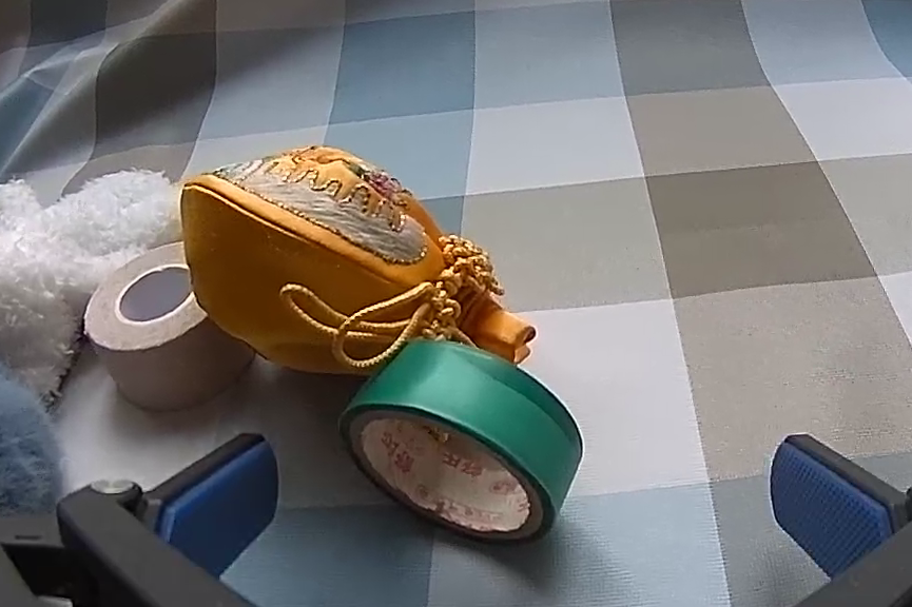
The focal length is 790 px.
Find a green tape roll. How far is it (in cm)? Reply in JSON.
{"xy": [465, 437], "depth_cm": 13.7}
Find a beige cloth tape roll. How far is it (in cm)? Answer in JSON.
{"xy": [167, 356], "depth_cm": 19.1}
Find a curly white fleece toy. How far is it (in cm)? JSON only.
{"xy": [8, 285], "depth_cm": 19.2}
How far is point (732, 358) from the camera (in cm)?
19.7
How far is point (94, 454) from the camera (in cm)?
18.9
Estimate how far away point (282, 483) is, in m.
0.179
